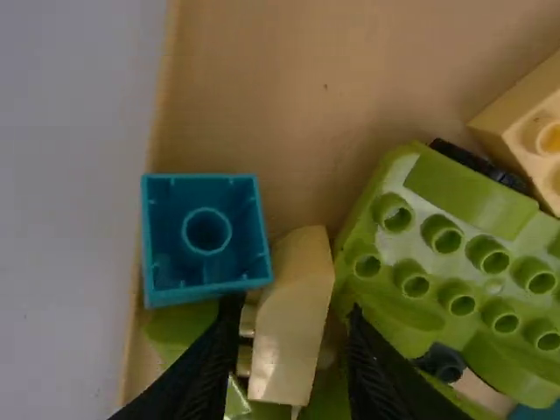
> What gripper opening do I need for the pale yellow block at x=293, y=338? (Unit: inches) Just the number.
0.7
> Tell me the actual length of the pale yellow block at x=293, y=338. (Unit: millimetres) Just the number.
56
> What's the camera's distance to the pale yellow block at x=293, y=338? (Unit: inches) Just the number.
3.9
